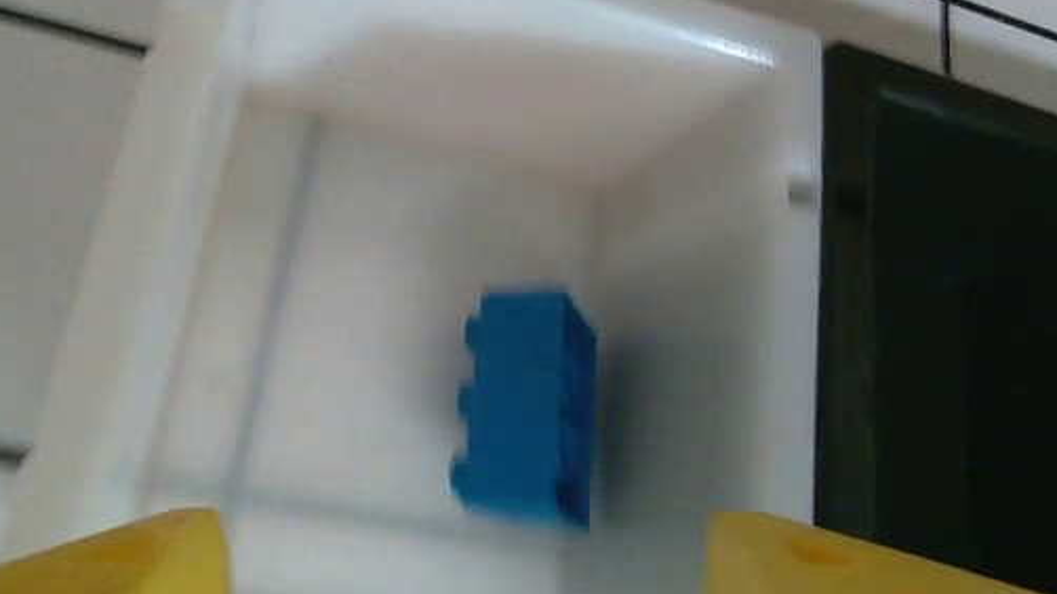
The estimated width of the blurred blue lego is 30mm.
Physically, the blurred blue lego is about 48mm in length.
